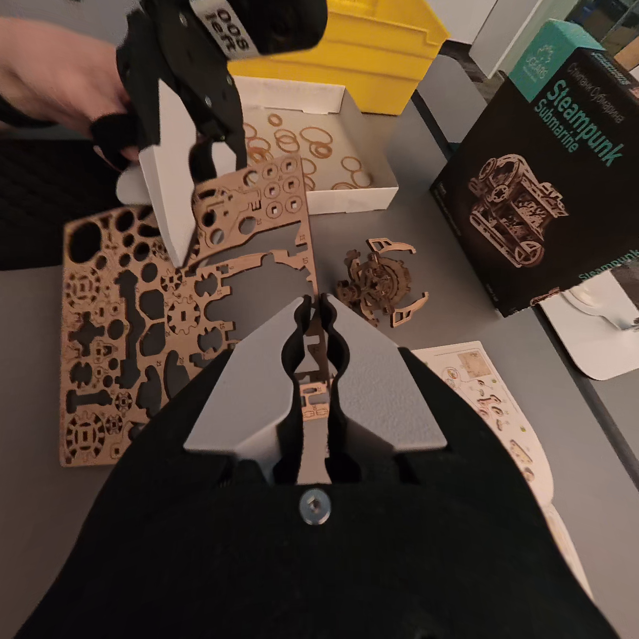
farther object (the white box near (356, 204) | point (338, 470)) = white box near (356, 204)
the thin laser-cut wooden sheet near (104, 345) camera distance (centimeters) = 16
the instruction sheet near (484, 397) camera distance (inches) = 10
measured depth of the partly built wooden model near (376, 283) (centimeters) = 22
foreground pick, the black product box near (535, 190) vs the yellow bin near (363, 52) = black product box
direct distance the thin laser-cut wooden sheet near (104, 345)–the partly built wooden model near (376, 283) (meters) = 0.19
